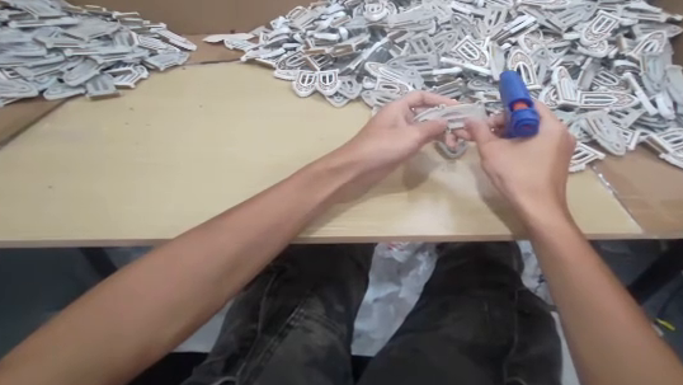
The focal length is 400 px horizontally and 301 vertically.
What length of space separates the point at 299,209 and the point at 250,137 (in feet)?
0.626

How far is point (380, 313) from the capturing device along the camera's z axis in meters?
0.971

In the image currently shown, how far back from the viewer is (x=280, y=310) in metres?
0.479

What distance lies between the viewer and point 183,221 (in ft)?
1.349

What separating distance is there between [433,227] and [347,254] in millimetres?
179

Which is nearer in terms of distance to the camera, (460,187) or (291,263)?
(460,187)

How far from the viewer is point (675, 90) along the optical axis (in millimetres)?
460

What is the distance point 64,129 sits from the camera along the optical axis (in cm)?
50.7

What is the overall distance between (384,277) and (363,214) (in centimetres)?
73.5

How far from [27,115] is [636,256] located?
152.0cm

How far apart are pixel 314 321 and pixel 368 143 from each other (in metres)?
0.259

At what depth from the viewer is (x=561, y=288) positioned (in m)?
0.320

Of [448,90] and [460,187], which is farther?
[448,90]

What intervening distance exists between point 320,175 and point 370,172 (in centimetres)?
4.9

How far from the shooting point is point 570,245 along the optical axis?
12.25 inches

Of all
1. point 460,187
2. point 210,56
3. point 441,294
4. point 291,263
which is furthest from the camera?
point 210,56

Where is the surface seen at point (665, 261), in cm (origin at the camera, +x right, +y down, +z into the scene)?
(62.5, 17.8, 76.8)

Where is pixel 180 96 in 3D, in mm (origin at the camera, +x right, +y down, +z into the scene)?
(-224, -180, 576)

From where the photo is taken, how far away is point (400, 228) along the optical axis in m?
0.388

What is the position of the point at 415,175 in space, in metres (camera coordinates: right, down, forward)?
(0.083, -0.025, 0.445)

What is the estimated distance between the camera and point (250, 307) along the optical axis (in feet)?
1.640

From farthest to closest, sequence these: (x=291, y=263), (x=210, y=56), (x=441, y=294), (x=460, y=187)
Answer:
(x=210, y=56) > (x=441, y=294) > (x=291, y=263) > (x=460, y=187)
